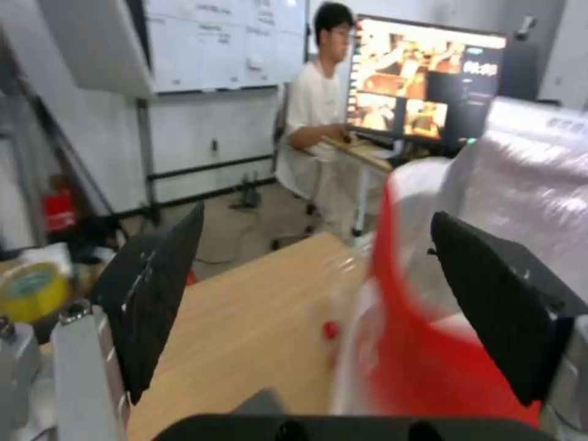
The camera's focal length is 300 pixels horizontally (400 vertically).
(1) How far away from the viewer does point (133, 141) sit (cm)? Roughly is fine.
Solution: 252 cm
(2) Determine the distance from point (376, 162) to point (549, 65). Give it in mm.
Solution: 4329 mm
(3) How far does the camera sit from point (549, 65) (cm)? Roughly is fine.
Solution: 403 cm
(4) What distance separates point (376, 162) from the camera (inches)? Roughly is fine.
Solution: 54 in
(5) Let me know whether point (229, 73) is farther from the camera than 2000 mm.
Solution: yes
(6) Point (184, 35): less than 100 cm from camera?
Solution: no
